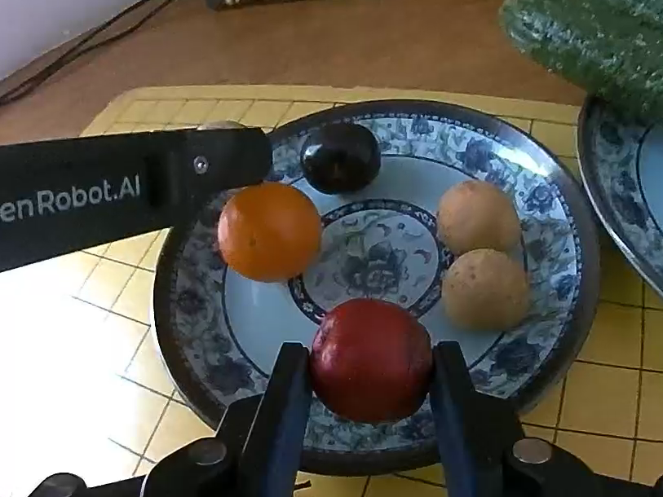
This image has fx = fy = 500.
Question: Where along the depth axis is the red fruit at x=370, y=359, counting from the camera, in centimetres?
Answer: around 10.3 centimetres

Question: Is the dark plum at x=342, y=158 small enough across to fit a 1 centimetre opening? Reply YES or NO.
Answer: NO

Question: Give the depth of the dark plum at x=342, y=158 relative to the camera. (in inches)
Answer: around 6.9 inches

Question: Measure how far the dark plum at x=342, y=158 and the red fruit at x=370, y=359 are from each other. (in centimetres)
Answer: around 9.1 centimetres

